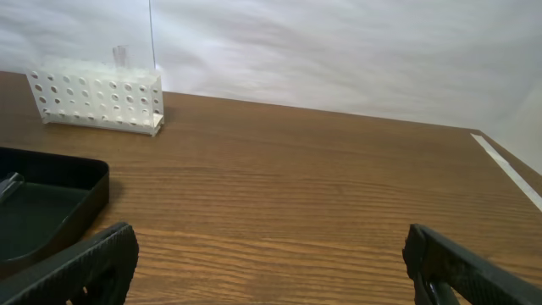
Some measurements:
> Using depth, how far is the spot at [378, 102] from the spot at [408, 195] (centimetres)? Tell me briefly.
A string stretched from the spot at [378, 102] to the spot at [408, 195] would measure 28.2 centimetres.
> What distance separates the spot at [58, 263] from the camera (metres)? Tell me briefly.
The distance between the lens and the spot at [58, 263] is 0.067 metres.
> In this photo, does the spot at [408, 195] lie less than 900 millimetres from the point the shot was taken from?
Yes.
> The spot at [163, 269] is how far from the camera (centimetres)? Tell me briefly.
The distance from the camera to the spot at [163, 269] is 26.2 centimetres.
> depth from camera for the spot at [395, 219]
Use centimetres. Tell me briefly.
The estimated depth of the spot at [395, 219] from the camera is 36.7 centimetres.
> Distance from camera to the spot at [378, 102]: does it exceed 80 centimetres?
No.
